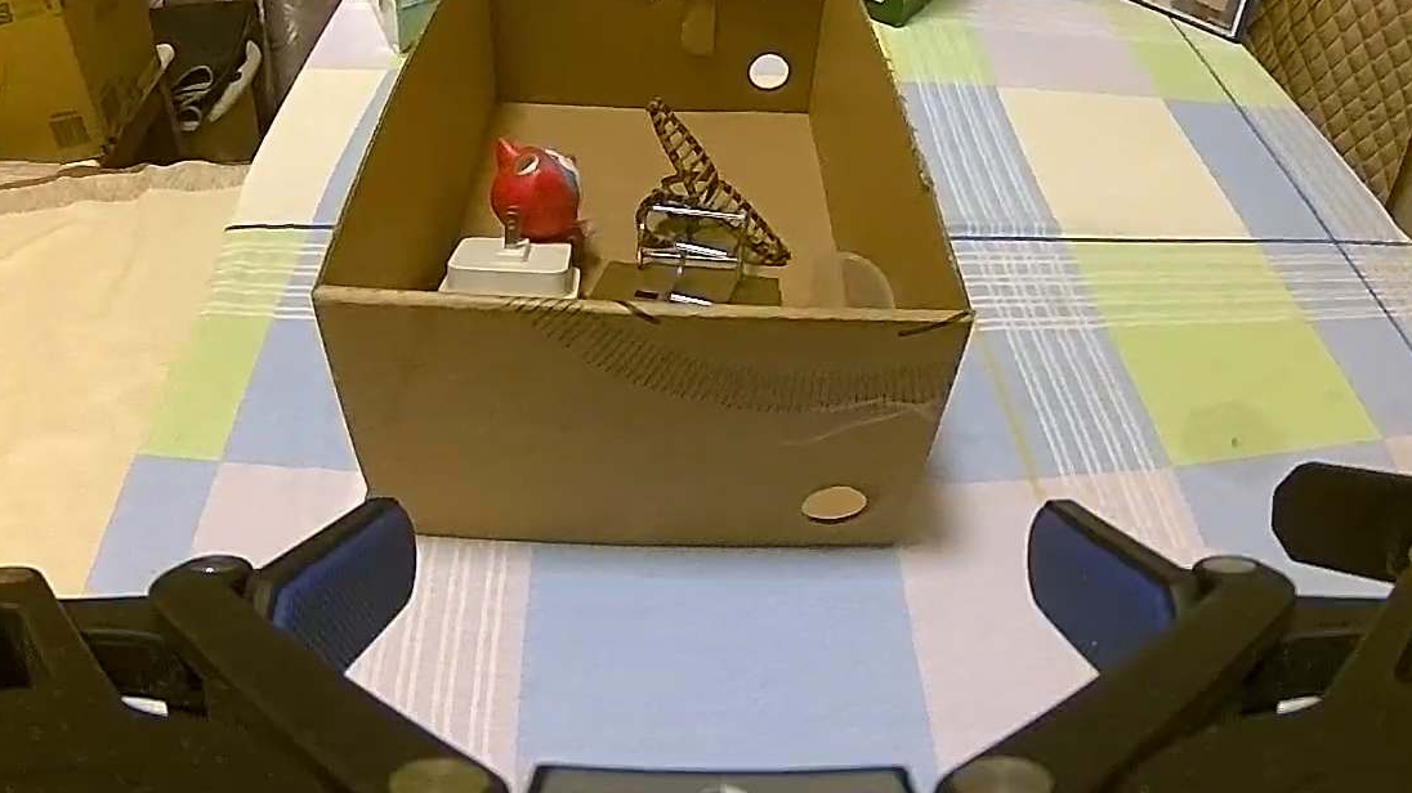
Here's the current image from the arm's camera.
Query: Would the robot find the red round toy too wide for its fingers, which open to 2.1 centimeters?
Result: Yes
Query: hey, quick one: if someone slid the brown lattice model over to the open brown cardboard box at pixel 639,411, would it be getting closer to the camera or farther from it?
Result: Closer
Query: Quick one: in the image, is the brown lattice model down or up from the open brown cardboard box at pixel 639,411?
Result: Up
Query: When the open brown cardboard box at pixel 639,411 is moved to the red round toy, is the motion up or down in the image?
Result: Up
